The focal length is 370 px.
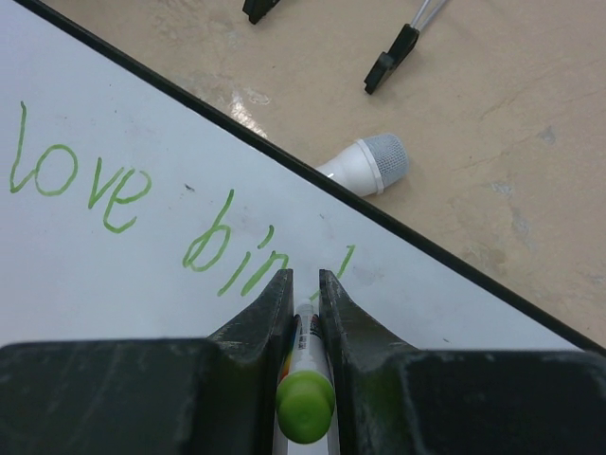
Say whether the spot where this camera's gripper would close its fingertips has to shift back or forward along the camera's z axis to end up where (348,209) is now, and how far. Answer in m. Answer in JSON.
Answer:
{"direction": "forward", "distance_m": 0.026}

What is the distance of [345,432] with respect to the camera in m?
0.065

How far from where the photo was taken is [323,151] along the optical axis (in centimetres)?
35.4

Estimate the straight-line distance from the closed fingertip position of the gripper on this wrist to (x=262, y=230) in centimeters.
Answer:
4.5

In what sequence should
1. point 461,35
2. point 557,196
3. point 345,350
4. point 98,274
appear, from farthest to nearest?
point 461,35 → point 557,196 → point 98,274 → point 345,350

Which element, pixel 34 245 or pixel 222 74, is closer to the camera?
pixel 34 245

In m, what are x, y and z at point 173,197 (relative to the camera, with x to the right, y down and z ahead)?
(-0.069, -0.018, 0.186)

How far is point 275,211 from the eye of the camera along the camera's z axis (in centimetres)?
18.0

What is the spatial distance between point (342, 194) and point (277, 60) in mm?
262

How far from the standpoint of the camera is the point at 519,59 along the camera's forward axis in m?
0.360

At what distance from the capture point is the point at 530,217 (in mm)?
326

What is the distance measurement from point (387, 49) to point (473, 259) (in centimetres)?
22.2

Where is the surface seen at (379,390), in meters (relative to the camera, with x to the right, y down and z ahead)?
(0.008, 0.018, 0.043)

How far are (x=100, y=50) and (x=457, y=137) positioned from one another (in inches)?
11.55

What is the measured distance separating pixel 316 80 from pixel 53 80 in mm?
244

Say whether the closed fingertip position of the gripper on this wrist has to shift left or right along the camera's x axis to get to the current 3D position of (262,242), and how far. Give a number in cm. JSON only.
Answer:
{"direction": "left", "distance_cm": 2.2}

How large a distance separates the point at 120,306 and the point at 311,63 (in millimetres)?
293

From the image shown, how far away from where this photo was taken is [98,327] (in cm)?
20.6

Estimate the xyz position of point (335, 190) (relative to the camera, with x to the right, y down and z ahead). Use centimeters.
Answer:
(1.2, -2.0, 17.5)

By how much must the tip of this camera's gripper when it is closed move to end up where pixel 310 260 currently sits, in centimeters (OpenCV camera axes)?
(0.1, -0.5, 3.4)

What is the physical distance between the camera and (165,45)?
0.391 meters

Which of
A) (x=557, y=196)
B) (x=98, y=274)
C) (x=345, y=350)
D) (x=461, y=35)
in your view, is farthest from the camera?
(x=461, y=35)

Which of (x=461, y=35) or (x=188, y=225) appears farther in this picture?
(x=461, y=35)

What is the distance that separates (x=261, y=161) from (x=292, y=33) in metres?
0.271

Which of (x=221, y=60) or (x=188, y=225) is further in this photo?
(x=221, y=60)

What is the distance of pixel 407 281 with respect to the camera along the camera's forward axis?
0.178 m

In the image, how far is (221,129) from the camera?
175 millimetres
